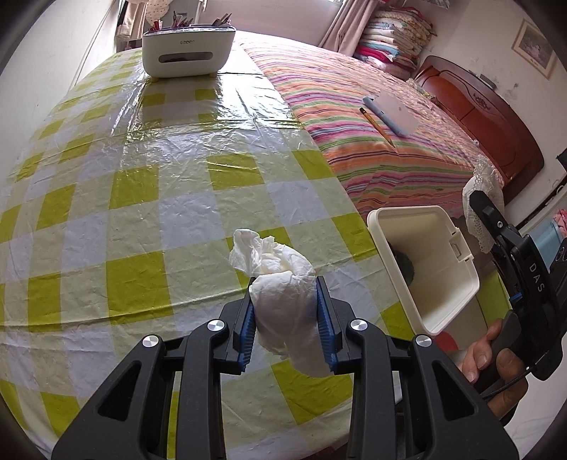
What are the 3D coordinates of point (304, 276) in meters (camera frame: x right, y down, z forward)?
(0.010, 0.022, 0.107)

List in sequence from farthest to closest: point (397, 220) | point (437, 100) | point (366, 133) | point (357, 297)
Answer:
point (437, 100), point (366, 133), point (397, 220), point (357, 297)

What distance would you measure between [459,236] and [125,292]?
0.47 meters

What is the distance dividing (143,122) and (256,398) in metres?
0.36

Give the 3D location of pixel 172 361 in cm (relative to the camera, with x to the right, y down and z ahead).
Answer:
(-4.1, 4.7, 6.1)

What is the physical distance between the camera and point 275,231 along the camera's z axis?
0.668 feet

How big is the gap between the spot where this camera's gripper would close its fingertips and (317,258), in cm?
7.6

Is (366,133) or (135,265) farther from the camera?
(366,133)

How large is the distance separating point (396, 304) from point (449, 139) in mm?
948

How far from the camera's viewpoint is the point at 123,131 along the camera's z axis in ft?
0.73

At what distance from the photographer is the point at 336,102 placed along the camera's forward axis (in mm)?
433

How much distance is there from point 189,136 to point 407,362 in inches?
12.00

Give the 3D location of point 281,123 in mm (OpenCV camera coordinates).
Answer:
(-6, -172, 316)

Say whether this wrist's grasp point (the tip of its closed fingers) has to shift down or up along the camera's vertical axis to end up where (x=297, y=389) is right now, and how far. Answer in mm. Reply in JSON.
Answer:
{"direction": "down", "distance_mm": 82}

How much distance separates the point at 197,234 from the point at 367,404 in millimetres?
175

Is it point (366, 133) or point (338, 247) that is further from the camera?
point (366, 133)

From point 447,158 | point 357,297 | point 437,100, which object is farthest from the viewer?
point 437,100

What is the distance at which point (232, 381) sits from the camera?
12.5cm

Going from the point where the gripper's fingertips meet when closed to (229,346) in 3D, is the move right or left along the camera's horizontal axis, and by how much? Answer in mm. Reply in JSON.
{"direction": "left", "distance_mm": 20}

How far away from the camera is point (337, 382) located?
0.462 ft

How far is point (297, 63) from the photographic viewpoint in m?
0.60

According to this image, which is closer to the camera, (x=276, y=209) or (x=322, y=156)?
(x=276, y=209)

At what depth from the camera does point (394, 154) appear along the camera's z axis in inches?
15.30

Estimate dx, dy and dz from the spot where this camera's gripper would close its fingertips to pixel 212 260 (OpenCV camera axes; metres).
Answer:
(-0.058, -0.011, 0.040)

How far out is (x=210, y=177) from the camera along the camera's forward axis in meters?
0.22

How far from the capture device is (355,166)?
34.9 cm

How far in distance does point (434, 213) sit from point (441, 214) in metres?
0.01
